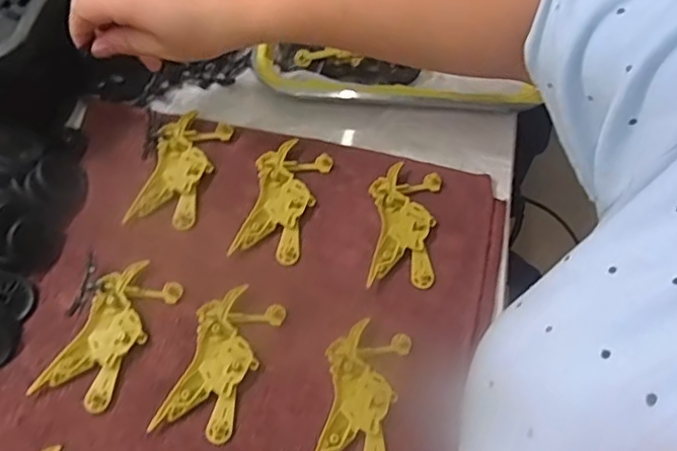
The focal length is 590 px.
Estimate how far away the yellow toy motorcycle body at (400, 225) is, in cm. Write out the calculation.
Edges: (428, 173), (425, 289)
Physical size ≈ 8.9 cm
Size in the image = √((428 − 425)² + (289 − 173)²) = 116 px
Depth = focal length × physical size ÷ size in the image = 590 × 8.9 ÷ 116 = 45.3 cm
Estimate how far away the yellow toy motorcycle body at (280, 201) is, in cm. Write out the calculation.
Edges: (291, 139), (252, 246)
Physical size ≈ 8.8 cm
Size in the image = √((291 − 252)² + (246 − 139)²) = 114 px
Depth = focal length × physical size ÷ size in the image = 590 × 8.8 ÷ 114 = 45.5 cm
